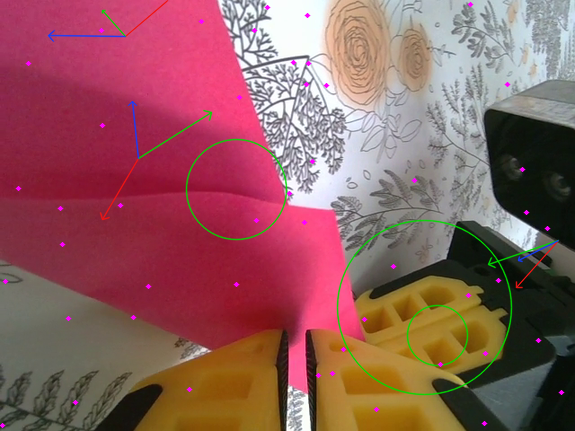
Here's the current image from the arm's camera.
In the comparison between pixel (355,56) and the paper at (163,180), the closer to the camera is the paper at (163,180).
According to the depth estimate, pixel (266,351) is 0.076 m from the camera.
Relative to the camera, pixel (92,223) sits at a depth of 0.062 m.
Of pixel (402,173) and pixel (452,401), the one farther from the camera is pixel (402,173).
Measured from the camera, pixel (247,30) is 0.095 m away.
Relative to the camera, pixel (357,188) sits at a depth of 0.139 m.
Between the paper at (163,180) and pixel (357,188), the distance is 0.085 m.
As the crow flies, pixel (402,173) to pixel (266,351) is 0.115 m.
